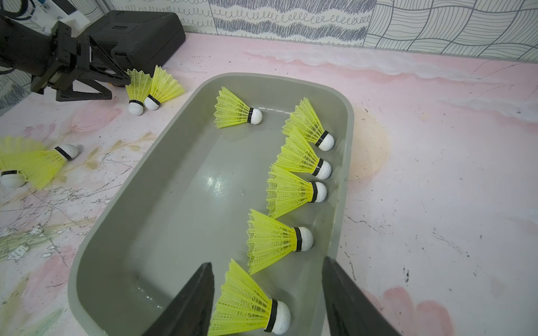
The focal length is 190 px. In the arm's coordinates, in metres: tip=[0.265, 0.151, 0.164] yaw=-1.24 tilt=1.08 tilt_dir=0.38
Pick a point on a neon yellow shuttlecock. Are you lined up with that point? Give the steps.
Neon yellow shuttlecock: at (243, 307)
Going straight down, the gripper lands at: (277, 290)
Gap right in the picture ~ -0.030 m
Gap up in the picture ~ -0.015 m
Picture right, in the arm's axes = (cos(yaw), sin(yaw)) = (cos(-1.24), sin(-1.24)) = (0.325, -0.946)
Picture up, in the arm's axes = (-sin(yaw), cos(yaw)) = (0.946, 0.325)
Move = gap right * picture right + gap up * picture up = -0.030 * (0.325, -0.946) + (-0.015) * (0.946, 0.325) = (-0.024, 0.024) m
New position = tip + move = (0.265, 0.151) + (-0.024, 0.024) = (0.241, 0.175) m
Length of the move = sqrt((-0.024)**2 + 0.024**2) = 0.034 m
Lined up (within 0.02 m)? 0.034 >= 0.02, so no
